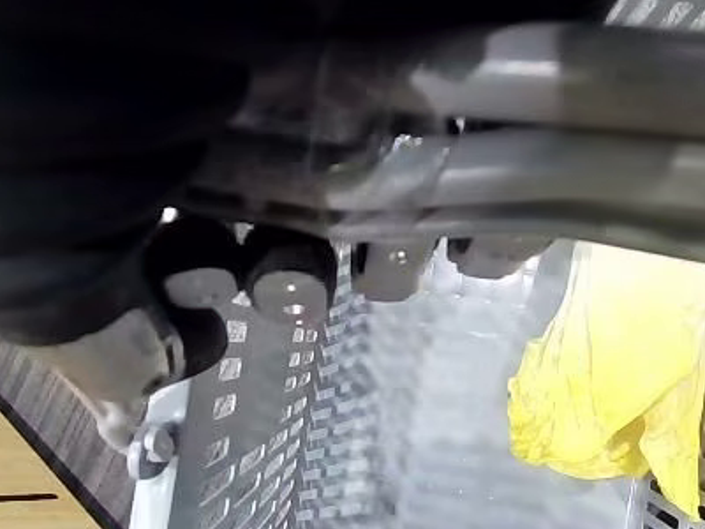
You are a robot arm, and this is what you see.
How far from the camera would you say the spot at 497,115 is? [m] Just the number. 0.070
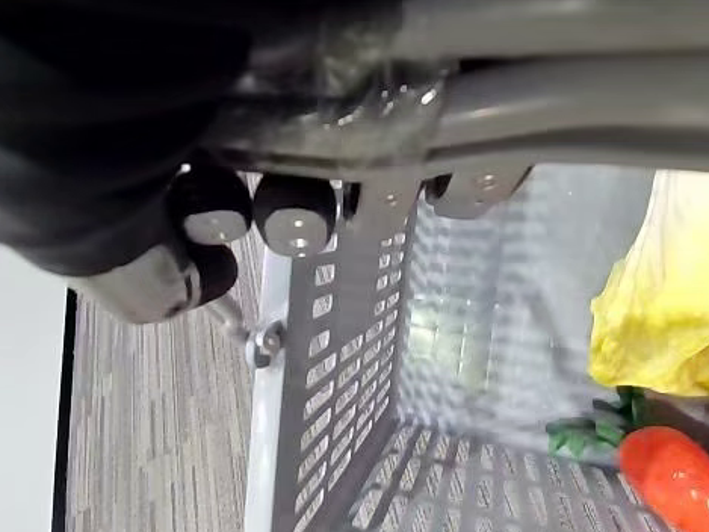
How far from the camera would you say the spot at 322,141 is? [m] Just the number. 0.073
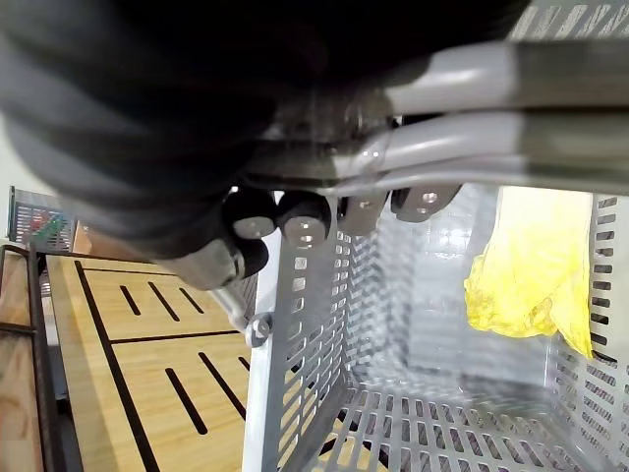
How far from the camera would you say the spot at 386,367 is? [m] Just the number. 0.324
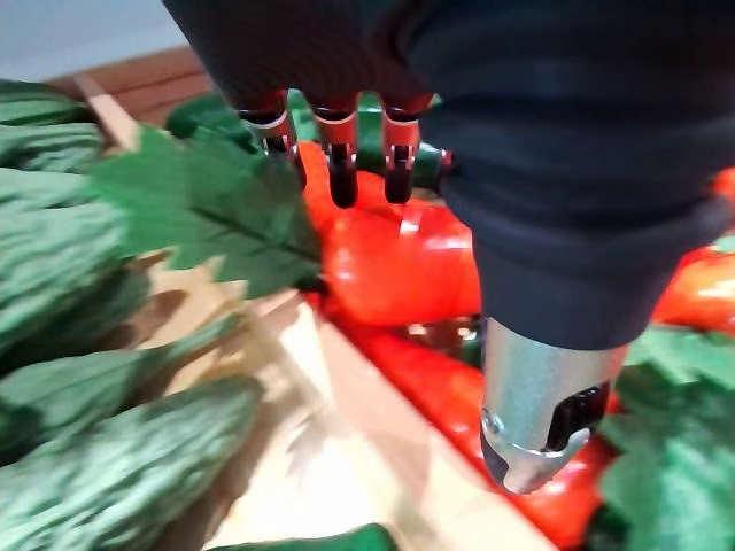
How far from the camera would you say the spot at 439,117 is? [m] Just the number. 0.056
